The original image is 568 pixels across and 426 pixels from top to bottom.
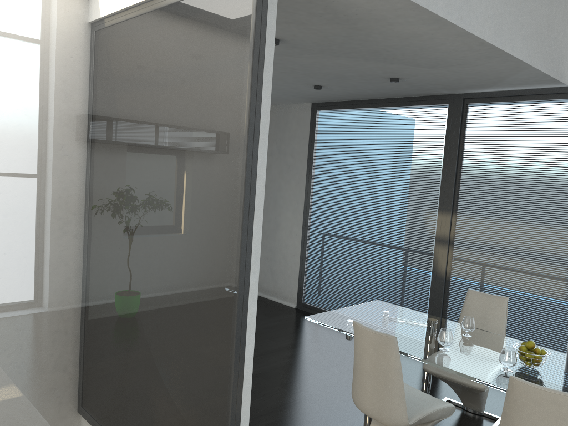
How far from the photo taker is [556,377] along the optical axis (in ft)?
9.36

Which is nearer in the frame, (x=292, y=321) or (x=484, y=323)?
(x=484, y=323)

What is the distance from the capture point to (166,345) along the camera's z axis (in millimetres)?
1851

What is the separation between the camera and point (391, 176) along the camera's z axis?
5.50 metres

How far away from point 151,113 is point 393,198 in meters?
4.11

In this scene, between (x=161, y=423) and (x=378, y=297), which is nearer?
(x=161, y=423)

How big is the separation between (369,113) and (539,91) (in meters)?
1.83

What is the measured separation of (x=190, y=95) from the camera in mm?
1801

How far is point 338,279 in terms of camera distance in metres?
6.06

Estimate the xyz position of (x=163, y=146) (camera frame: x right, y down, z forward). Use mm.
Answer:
(-428, -235, 1747)

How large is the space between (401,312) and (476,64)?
200 cm

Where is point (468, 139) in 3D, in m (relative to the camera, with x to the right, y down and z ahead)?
(1.83, -0.73, 4.87)

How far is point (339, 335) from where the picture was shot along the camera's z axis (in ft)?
18.2

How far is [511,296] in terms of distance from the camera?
4.59 meters

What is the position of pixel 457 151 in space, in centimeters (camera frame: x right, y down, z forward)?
(173, -61, 492)

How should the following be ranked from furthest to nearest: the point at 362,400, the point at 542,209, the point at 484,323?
the point at 542,209 > the point at 484,323 > the point at 362,400

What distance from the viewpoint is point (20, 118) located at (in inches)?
55.9

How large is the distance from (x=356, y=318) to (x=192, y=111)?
7.99 ft

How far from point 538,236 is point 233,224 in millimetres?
3438

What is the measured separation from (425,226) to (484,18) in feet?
8.50

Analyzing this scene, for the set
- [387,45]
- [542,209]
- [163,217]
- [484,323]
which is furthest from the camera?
[542,209]

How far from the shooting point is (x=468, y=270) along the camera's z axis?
191 inches
